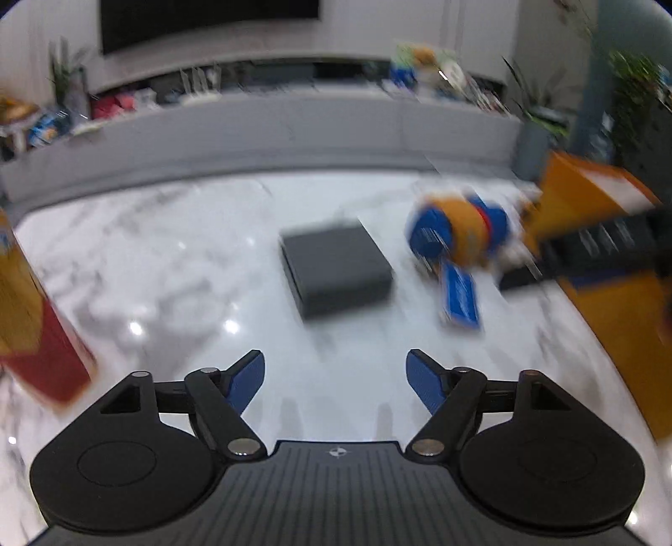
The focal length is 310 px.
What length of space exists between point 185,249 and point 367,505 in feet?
0.986

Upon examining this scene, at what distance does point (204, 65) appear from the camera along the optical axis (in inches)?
49.15

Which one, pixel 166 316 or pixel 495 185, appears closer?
pixel 166 316

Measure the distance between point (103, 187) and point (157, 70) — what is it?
0.693m

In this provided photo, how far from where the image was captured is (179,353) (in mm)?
207

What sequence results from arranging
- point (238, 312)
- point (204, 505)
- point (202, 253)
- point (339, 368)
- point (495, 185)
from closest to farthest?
point (204, 505), point (339, 368), point (238, 312), point (202, 253), point (495, 185)

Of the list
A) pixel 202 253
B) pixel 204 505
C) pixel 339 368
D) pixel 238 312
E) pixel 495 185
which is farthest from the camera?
pixel 495 185

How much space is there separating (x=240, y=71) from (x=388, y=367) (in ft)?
5.522

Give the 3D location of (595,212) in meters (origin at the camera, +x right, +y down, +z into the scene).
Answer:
(0.243, -0.065, 0.216)

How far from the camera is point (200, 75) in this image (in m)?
1.239

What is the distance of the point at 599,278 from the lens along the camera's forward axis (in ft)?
0.539

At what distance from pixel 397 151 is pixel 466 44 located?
2.700ft

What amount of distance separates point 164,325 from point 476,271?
0.287 meters

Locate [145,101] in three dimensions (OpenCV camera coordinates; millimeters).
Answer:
(-1042, -980, 1265)

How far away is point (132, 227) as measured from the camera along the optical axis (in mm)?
317

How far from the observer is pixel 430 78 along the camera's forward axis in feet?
4.378

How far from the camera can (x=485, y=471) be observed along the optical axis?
4.9 centimetres

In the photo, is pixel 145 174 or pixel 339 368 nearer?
pixel 339 368

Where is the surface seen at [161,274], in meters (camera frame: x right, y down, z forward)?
(-0.166, -0.006, 0.264)

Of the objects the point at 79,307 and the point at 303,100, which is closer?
the point at 79,307

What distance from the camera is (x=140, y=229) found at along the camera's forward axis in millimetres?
314

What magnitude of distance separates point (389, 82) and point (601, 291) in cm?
165.1

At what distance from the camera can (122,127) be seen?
1163mm
